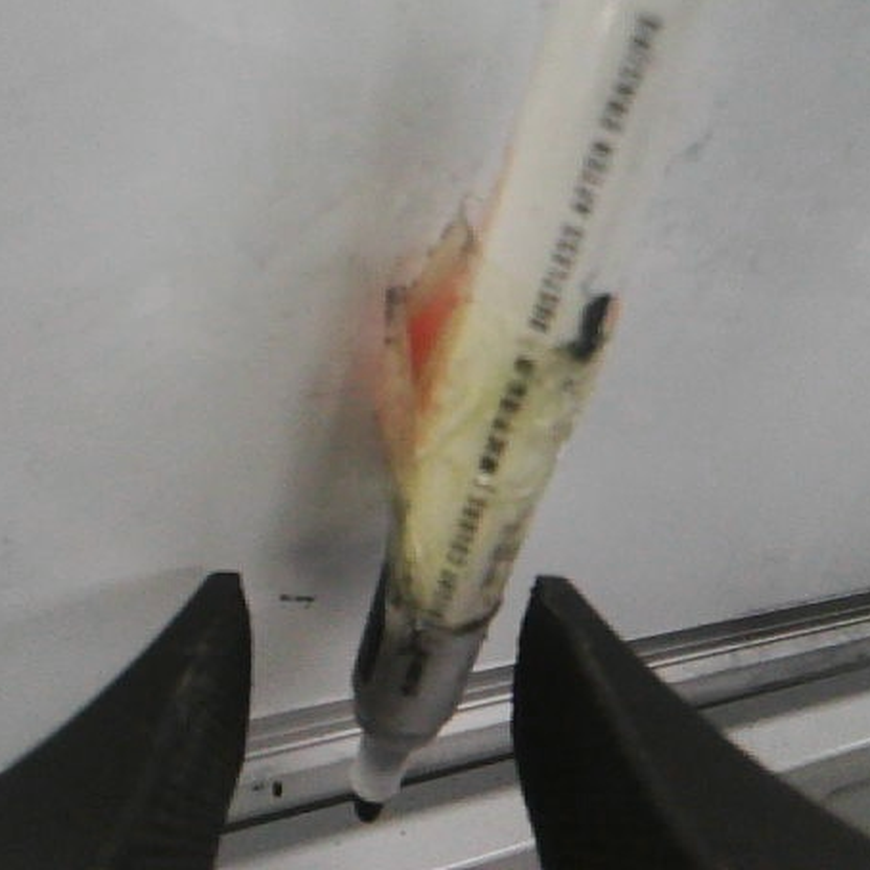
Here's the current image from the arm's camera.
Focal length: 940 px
Input: My fingers need to get to the whiteboard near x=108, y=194. Left or right, up or down, forward or back, by how much each?
Output: 2.7 cm to the left, 5.6 cm up, 0.6 cm back.
